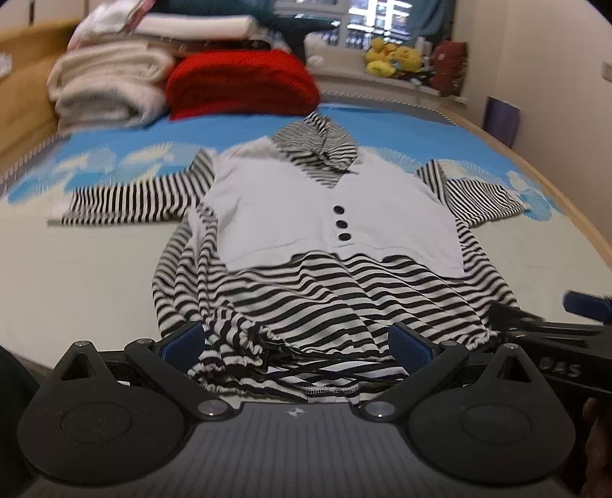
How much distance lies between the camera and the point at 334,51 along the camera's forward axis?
1.352 meters

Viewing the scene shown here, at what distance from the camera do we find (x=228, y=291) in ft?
1.018

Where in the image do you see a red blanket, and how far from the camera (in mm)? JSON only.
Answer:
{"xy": [245, 84], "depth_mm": 871}

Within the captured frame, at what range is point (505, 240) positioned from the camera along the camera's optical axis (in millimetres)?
497

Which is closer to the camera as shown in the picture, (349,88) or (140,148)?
(140,148)

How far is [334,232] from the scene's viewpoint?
41.1 cm

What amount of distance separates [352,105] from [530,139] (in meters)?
1.010

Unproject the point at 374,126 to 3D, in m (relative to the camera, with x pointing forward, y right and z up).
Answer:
(0.984, 0.281, 0.493)

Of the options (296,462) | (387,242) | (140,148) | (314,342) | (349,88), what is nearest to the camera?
(296,462)

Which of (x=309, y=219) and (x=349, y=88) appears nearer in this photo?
(x=309, y=219)

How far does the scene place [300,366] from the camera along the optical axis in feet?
0.794

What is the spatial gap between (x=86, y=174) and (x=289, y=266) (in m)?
0.704

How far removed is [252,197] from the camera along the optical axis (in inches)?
18.82

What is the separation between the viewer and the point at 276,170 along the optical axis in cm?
56.3

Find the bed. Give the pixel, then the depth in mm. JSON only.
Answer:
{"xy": [77, 268], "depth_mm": 362}

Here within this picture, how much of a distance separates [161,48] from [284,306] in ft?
3.715

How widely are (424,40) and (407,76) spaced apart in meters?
0.522

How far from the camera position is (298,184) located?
0.517 metres

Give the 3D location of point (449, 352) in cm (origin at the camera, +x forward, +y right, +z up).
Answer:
(8.4, 5.1, -3.3)
